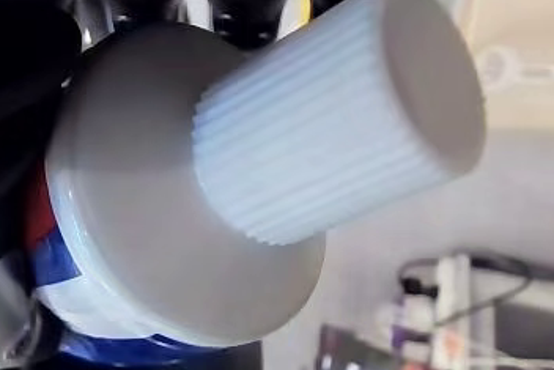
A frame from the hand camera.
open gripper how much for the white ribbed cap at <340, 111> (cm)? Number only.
3.0
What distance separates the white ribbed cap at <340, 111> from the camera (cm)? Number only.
6.8
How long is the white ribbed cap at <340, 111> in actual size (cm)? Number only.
4.8
